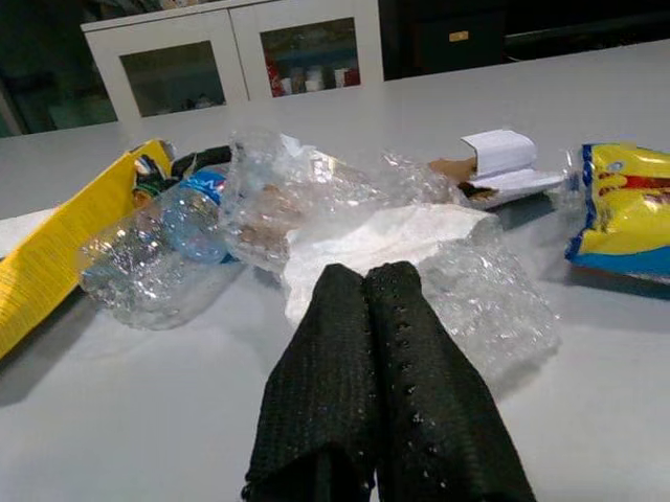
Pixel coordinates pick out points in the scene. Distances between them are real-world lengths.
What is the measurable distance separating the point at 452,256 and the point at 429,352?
0.124 m

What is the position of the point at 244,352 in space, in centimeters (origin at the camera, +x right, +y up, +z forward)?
(-4.0, -4.6, 18.5)

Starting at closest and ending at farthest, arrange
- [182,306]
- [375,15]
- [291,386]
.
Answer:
[291,386], [182,306], [375,15]

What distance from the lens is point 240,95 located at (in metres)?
1.141

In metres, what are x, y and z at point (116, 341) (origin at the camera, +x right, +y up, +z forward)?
(-0.106, -0.046, 0.205)

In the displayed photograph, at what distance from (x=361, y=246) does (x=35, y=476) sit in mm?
145

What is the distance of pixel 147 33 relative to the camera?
1053 mm

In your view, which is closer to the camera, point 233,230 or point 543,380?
point 543,380

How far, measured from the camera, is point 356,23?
1.062m

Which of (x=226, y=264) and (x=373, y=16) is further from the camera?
(x=373, y=16)

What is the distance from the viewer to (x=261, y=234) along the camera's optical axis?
0.205 meters

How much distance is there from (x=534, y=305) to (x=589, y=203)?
0.068m

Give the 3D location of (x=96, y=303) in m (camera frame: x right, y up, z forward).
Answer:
(-0.133, -0.031, 0.235)

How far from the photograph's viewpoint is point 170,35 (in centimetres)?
105.7

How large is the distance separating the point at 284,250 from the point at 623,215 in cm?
14.7

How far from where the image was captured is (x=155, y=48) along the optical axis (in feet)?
3.524

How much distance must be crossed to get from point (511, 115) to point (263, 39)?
0.845 metres

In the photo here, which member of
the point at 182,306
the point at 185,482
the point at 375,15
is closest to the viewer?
the point at 185,482

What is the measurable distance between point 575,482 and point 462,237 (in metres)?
0.102

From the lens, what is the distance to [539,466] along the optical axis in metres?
0.125

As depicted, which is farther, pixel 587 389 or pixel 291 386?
pixel 587 389

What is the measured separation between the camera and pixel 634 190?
0.622 feet

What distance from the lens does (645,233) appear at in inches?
6.86
